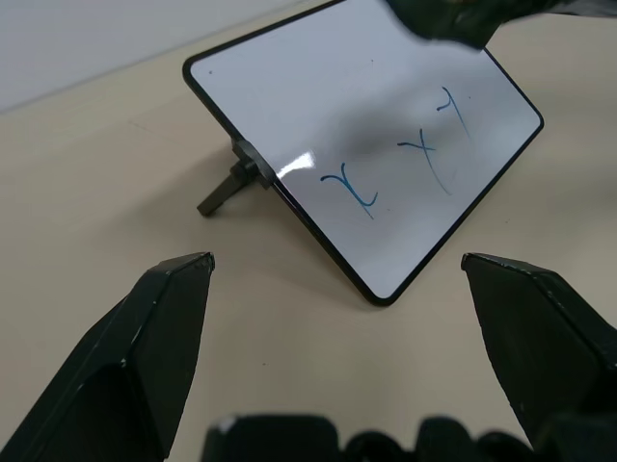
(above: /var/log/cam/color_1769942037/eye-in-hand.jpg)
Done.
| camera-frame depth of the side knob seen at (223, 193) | 25.2 centimeters |
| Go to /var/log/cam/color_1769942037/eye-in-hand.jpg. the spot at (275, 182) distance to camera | 22.7 centimeters |
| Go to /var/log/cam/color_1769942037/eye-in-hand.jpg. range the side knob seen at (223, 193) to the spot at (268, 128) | 5.2 centimeters |
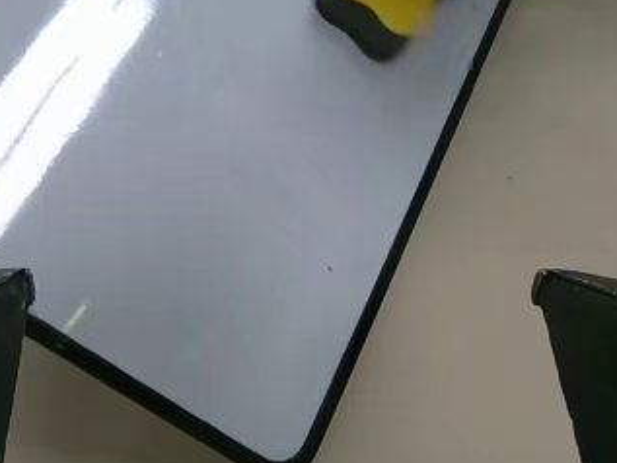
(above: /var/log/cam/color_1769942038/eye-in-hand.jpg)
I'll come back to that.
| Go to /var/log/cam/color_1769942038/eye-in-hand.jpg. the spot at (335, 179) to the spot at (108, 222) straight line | 7.3 centimeters |
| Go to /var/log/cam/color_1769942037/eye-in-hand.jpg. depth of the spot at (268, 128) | 23.6 centimeters |
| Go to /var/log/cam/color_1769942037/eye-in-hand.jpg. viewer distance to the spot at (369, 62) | 29.0 centimeters |
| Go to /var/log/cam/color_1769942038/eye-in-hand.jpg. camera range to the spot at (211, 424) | 20.2 centimeters |
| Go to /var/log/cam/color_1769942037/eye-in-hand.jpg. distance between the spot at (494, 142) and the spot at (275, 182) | 21.1 centimeters |
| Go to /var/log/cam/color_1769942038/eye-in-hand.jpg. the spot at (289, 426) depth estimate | 21.2 centimeters |
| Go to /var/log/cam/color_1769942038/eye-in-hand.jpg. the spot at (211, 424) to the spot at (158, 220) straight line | 5.6 centimeters |
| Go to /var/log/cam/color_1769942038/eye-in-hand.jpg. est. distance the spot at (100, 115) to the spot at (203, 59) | 3.8 centimeters |
